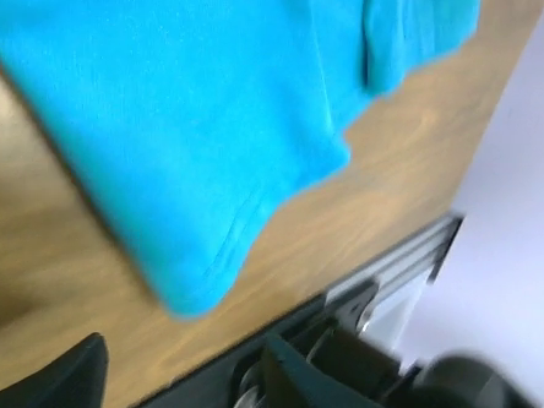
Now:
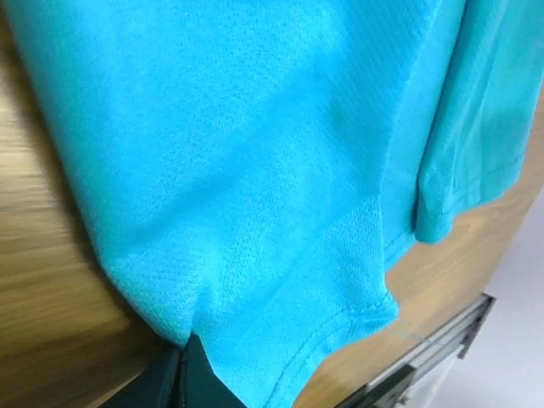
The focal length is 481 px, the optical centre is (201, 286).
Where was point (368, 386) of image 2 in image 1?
[326, 297]
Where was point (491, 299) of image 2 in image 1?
[460, 220]
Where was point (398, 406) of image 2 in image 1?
[364, 322]
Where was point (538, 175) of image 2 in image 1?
[498, 74]
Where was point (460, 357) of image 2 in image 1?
[429, 281]
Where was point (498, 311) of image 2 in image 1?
[466, 229]
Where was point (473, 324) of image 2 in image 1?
[442, 246]
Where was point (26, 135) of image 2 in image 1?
out of view
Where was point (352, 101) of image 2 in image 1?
out of view
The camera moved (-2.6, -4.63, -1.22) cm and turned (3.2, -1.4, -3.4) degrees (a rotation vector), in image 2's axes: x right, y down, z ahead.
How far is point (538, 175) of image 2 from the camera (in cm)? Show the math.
Same point in image 1: (498, 74)
Lens distortion: small
Corrected for the turn = (498, 74) rotated by (-3.2, 1.4, 3.4) degrees = (519, 120)
Disparity in y = 120 − 175 = -55 px
Pixels from centre = 120 − 286 = -166 px
Depth = (focal length × move down − pixels from centre × move ahead) ÷ disparity = (481 × (-4.63) − (-166) × (-1.22)) ÷ (-55) = (-2227.03 − 202.52) ÷ (-55) = -2429.55 ÷ (-55) = 44.2 cm
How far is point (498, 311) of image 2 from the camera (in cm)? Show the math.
Same point in image 1: (466, 229)
Lens distortion: small
Corrected for the turn = (466, 229) rotated by (-3.2, 1.4, 3.4) degrees = (483, 272)
Disparity in y = 272 − 311 = -39 px
Pixels from centre = 272 − 286 = -14 px
Depth = (focal length × move down − pixels from centre × move ahead) ÷ disparity = (481 × (-4.63) − (-14) × (-1.22)) ÷ (-39) = (-2227.03 − 17.08) ÷ (-39) = -2244.11 ÷ (-39) = 57.5 cm
